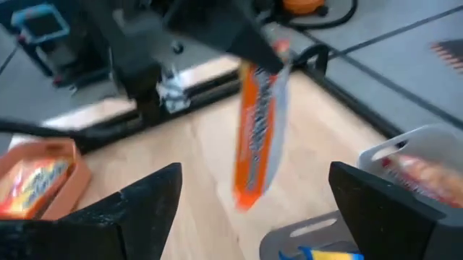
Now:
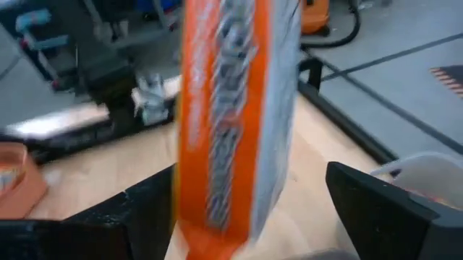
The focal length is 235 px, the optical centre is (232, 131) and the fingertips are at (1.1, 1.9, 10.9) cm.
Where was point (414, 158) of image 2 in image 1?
[418, 130]
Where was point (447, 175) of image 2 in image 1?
[448, 142]
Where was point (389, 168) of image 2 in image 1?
[395, 141]
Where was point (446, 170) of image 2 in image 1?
[447, 140]
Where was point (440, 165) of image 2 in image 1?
[442, 136]
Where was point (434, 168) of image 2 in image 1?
[436, 139]
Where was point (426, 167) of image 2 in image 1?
[430, 137]
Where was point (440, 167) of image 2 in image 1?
[441, 138]
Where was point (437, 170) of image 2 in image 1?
[439, 141]
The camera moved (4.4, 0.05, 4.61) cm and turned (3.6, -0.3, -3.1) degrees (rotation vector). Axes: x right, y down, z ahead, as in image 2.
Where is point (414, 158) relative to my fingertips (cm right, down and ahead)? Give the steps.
Match in image 1: (418, 130)
Lens distortion: small
With the camera's turn undone = (418, 130) rotated by (-3.6, 0.3, 3.1) degrees = (420, 155)
Disparity in x = 420 − 414 = 6 px, too small to triangulate
Estimated depth ≈ 25.8 cm
Right of the camera ≈ 20.3 cm
Down from the camera ≈ 3.1 cm
Offset = (right, down, depth) − fingertips = (20.3, 3.1, 25.8) − (1.1, 1.9, 10.9) = (19.2, 1.2, 14.9) cm
If I closed now, would that point be between the fingertips? no
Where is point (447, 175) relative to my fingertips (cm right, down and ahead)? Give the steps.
Match in image 1: (448, 142)
Lens distortion: small
With the camera's turn undone = (448, 142) rotated by (-3.6, 0.3, 3.1) degrees = (450, 169)
Disparity in y = 169 − 175 = -6 px, too small to triangulate
Estimated depth ≈ 25.2 cm
Right of the camera ≈ 23.4 cm
Down from the camera ≈ 4.8 cm
Offset = (right, down, depth) − fingertips = (23.4, 4.8, 25.2) − (1.1, 1.9, 10.9) = (22.3, 2.9, 14.3) cm
If I closed now, would that point be between the fingertips? no
